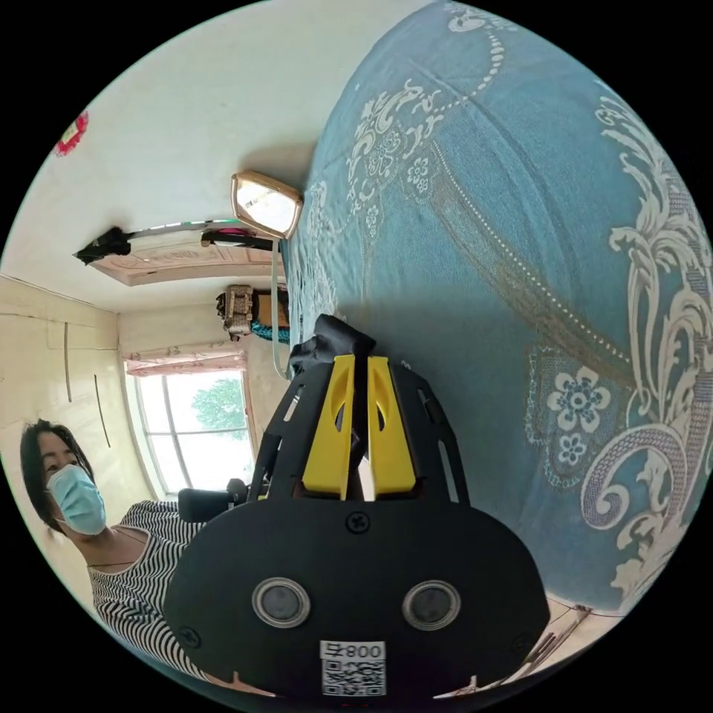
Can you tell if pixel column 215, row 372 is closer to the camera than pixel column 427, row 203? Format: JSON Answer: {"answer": false}
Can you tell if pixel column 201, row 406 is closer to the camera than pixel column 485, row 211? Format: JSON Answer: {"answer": false}
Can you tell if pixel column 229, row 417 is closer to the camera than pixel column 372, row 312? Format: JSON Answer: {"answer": false}
